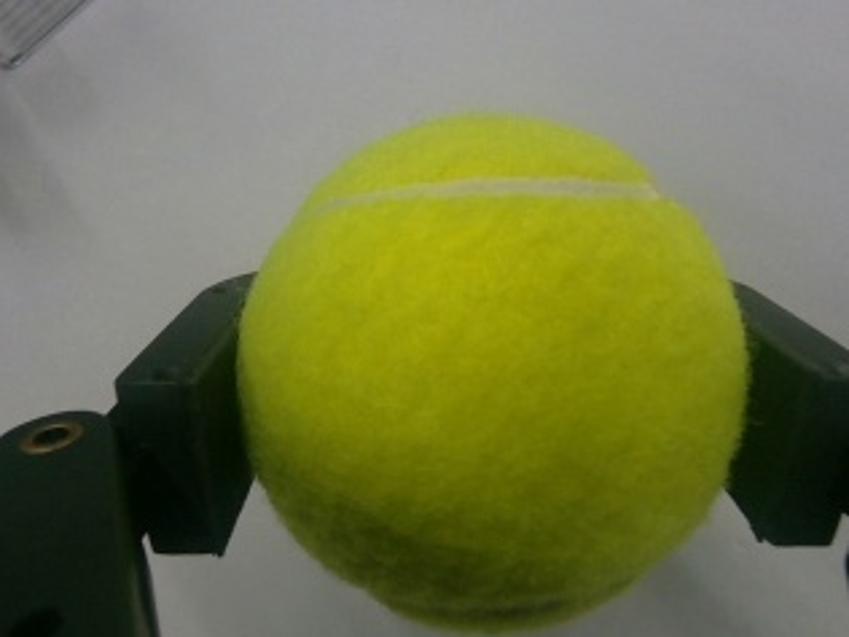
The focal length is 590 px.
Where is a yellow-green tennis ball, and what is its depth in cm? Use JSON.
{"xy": [495, 353], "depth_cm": 5.9}
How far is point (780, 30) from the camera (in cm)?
18.1
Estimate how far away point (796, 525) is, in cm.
7.9
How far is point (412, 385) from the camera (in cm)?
6.0
